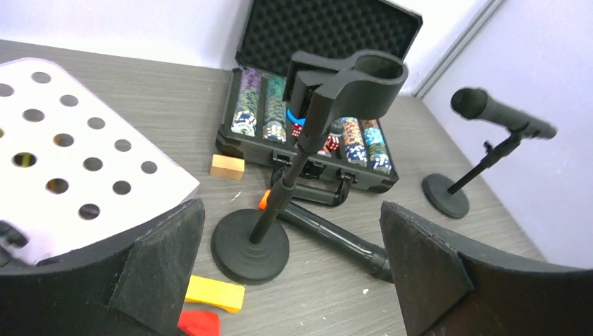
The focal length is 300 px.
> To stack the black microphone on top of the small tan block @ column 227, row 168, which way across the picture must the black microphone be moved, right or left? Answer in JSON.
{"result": "left"}
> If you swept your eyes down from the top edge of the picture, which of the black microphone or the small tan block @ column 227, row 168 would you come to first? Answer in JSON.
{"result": "the black microphone"}
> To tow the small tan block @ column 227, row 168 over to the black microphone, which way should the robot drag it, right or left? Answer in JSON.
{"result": "right"}
